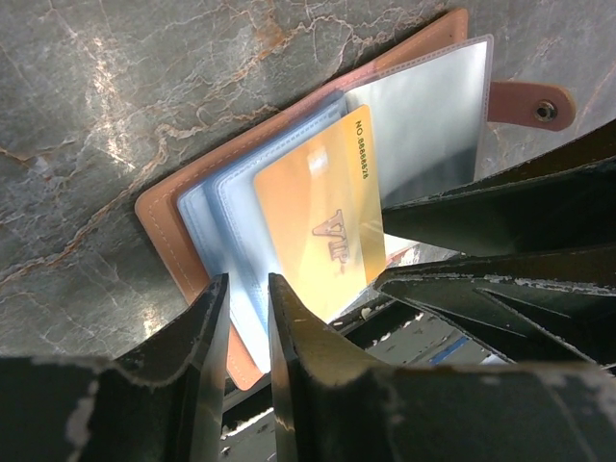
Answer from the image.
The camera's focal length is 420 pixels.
Prompt: left or right of the jaws: the yellow-orange credit card
Response: right

Prompt: find the forward offset of the yellow-orange credit card from the fingertips along the gripper's axis
Measure in inches.
Response: 1.0 in

